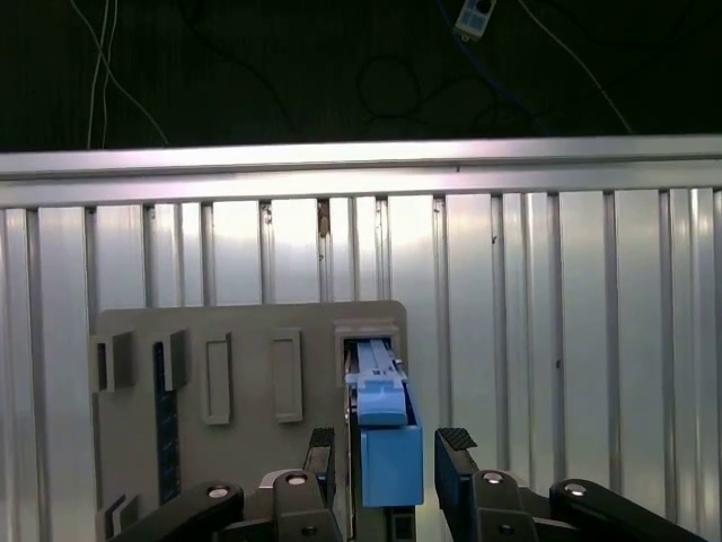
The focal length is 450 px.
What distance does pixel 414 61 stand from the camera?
1.118m

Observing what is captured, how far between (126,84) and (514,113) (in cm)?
98.0

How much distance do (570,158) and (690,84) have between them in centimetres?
117.8

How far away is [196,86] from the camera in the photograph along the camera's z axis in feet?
3.646

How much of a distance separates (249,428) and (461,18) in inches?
45.73

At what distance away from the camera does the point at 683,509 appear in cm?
31.2

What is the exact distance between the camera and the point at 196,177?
0.307 metres

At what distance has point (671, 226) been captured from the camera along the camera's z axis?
31.2 cm

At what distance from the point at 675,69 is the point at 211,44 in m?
1.189

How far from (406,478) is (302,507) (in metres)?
0.058

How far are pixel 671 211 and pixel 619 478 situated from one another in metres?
0.192

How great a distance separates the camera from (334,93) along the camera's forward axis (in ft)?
3.658

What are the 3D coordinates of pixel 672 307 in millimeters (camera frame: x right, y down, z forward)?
(222, 22, 312)

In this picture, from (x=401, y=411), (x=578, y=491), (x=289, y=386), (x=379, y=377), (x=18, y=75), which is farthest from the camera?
(x=18, y=75)

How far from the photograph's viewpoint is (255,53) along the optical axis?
43.77 inches

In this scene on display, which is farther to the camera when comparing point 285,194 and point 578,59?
point 578,59

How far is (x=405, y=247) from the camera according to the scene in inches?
12.18

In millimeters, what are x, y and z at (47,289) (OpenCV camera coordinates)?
(-213, 9, 304)

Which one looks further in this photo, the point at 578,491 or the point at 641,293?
the point at 641,293

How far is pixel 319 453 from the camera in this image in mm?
134

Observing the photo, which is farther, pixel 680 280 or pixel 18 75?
pixel 18 75

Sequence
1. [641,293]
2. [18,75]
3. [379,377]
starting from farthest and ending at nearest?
1. [18,75]
2. [641,293]
3. [379,377]

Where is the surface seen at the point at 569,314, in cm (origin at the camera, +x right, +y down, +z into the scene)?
(14.7, 2.7, 31.2)
